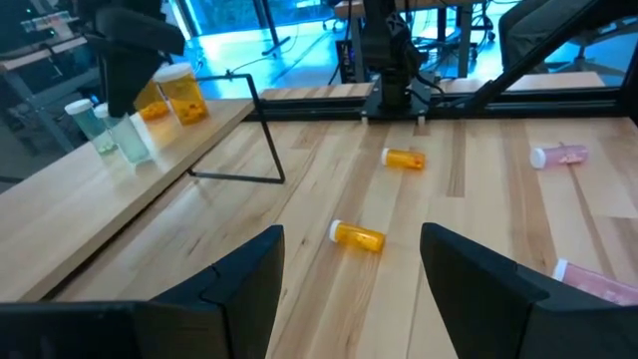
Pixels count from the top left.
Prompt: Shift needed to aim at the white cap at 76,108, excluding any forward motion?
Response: 11.3in to the left, then 0.5in up

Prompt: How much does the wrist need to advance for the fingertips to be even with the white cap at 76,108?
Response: 10.5in

